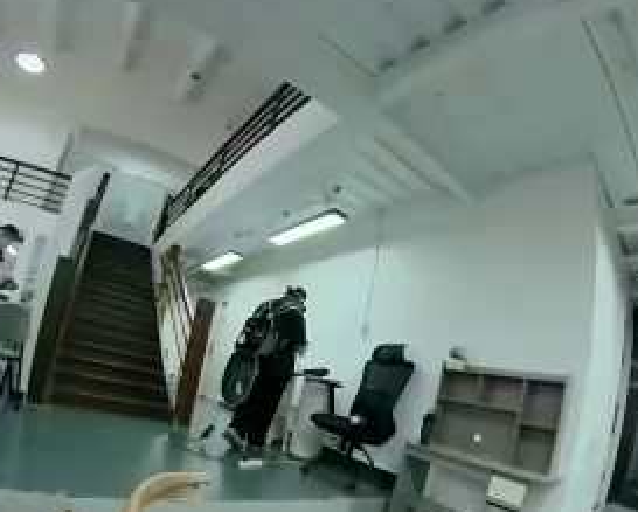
Question: Check whether the distance from the camera to point x=510, y=372 exceeds 1 metre. Yes or no?
Answer: Yes

Question: Which of point x=209, y=452 or point x=113, y=64 is the shorter distance from the camera?
Answer: Point x=209, y=452

Question: How far is point x=524, y=136 from me, looking through this camera?
Answer: Approx. 2.30 metres

Question: How far does point x=389, y=482 lie from the point of view of this shot?
Answer: Approx. 2.24 metres

Question: Depth of point x=377, y=199 from the viewer?
Answer: Approx. 3.46 metres

